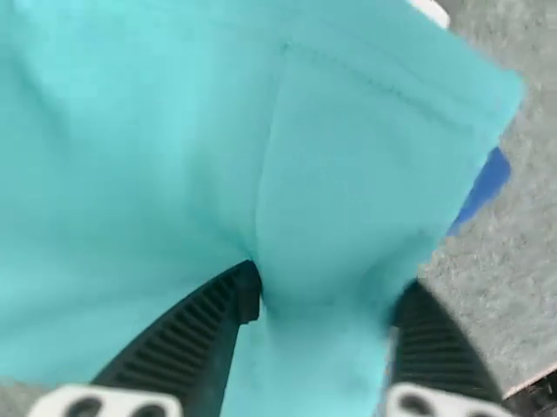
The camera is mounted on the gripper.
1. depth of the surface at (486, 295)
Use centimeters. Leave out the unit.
23.3
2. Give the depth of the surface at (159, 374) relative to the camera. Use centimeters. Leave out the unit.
8.3
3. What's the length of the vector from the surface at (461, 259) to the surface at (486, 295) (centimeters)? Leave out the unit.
2.9
